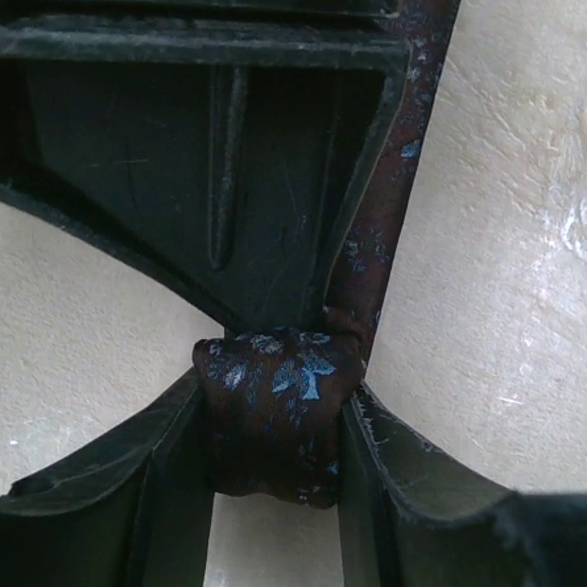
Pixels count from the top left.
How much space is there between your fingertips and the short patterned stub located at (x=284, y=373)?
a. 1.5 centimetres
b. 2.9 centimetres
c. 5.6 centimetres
b. 2.9 centimetres
